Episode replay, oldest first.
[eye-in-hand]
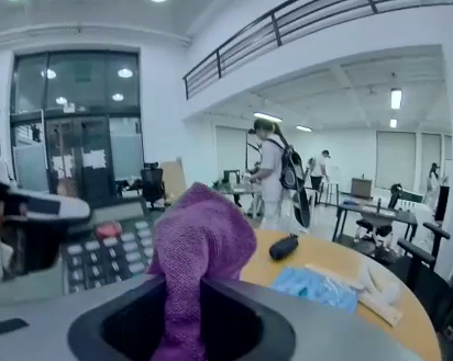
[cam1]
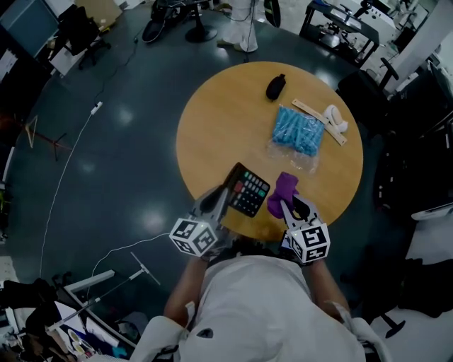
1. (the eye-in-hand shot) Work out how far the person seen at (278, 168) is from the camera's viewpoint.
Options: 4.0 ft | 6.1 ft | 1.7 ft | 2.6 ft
6.1 ft
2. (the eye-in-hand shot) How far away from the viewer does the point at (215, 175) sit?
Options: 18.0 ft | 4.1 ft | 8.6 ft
18.0 ft
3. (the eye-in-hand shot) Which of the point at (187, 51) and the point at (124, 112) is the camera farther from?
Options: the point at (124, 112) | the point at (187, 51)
the point at (187, 51)
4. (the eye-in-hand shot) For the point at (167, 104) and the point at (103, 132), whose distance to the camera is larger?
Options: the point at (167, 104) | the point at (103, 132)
the point at (167, 104)
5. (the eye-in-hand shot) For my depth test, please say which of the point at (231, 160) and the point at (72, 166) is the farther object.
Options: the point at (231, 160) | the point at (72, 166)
the point at (231, 160)
